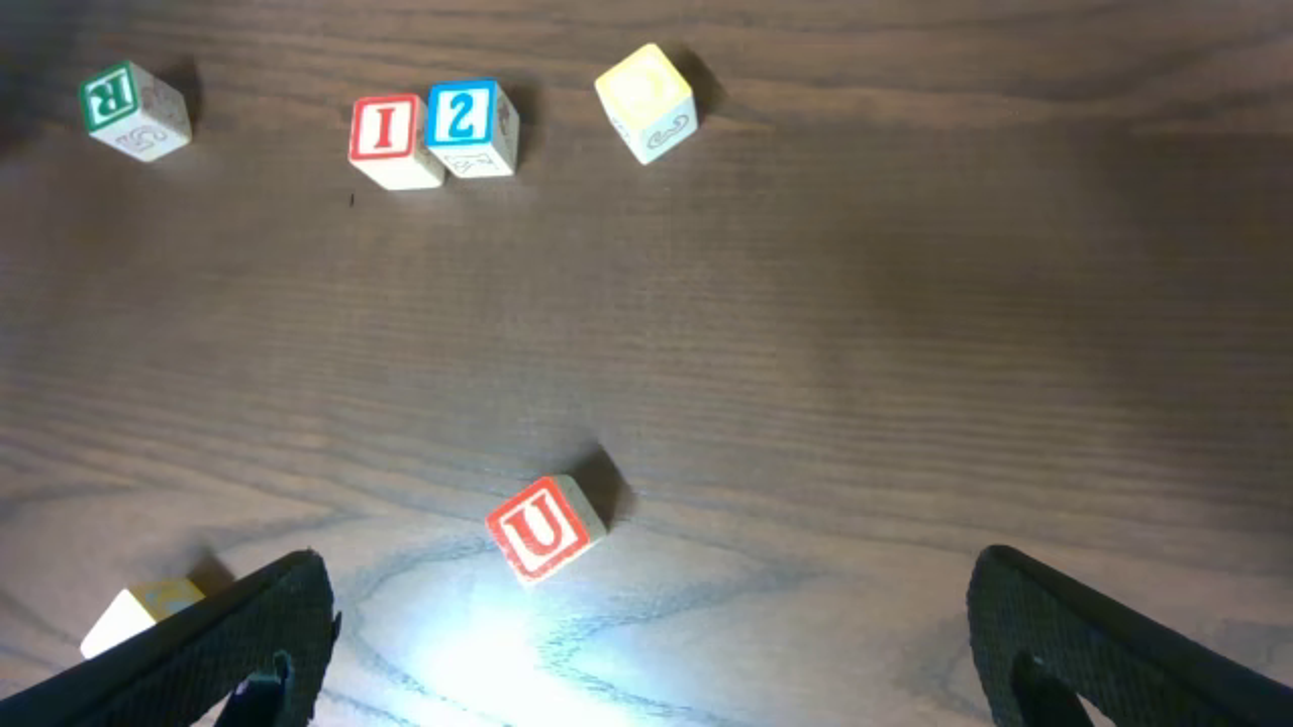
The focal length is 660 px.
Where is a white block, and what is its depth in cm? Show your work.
Position in the image: (392, 158)
Edges: (395, 95), (395, 188)
Size in pixels = 188 - 95 = 93 px
Real size: about 4.1 cm
Distance from the camera = focal length * real size / size in pixels = 660 * 4.1 / 93 = 29.1 cm
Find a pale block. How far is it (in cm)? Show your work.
Position in the image: (473, 130)
Edges: (473, 81), (473, 176)
Size in pixels = 176 - 81 = 95 px
Real size: about 3.9 cm
Distance from the camera = focal length * real size / size in pixels = 660 * 3.9 / 95 = 27.1 cm
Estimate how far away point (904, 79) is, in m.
0.275
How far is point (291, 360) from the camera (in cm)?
30.3
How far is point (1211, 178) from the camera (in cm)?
24.8
